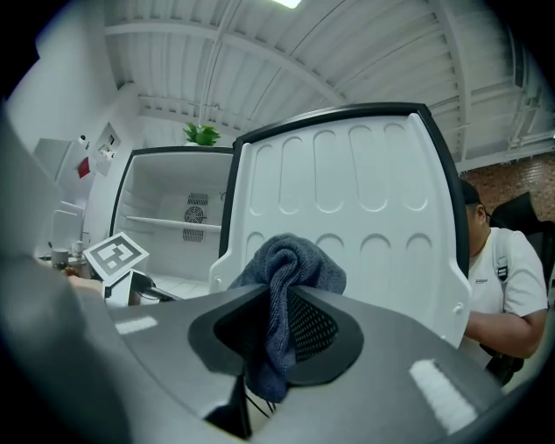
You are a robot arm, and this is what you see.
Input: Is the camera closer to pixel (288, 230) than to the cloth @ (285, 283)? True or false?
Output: false
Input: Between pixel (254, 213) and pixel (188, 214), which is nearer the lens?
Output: pixel (254, 213)
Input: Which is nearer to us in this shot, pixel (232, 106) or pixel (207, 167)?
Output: pixel (207, 167)
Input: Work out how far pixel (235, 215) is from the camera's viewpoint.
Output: 23.2 centimetres
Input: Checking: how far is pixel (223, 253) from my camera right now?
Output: 24.0 centimetres
